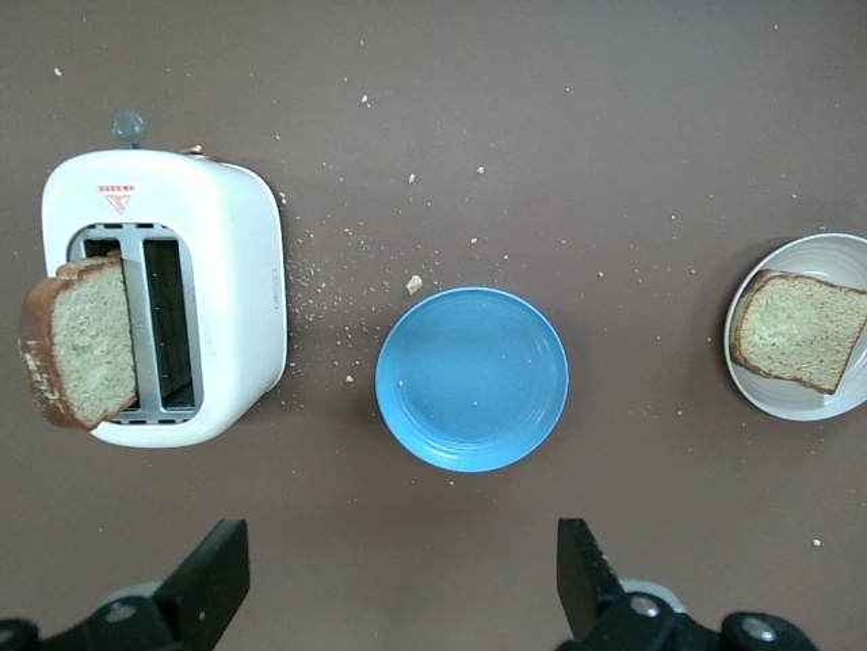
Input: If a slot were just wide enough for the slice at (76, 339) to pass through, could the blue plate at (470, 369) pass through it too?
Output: No
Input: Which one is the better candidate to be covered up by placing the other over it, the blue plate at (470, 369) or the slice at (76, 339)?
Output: The slice
